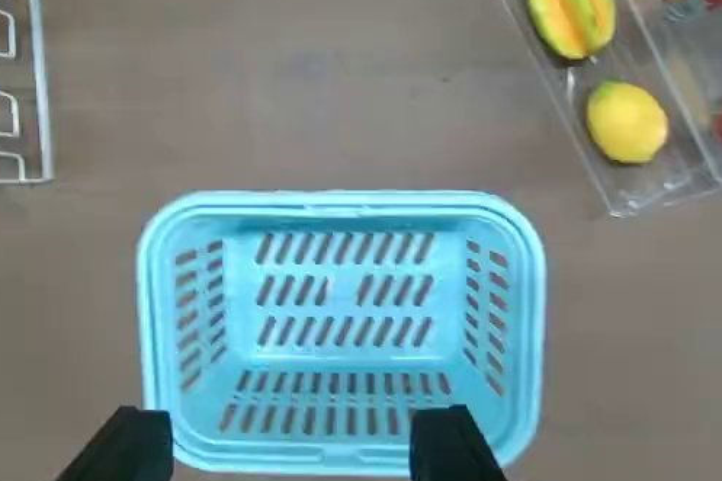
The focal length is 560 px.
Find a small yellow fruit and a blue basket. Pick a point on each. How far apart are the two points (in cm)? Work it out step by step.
Small yellow fruit: pixel (625, 122), depth ~ 53.4 cm
Blue basket: pixel (175, 321), depth ~ 48.2 cm
Difference in the image plane ~ 45.4 cm
Depth difference = 53.4 - 48.2 = 5.2 cm
Straight-line distance = sqrt(difference in the image plane**2 + depth difference**2) = sqrt(45.4**2 + 5.2**2) = 45.7 cm
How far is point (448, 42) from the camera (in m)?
0.587
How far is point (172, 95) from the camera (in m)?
0.610
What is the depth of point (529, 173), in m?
0.600
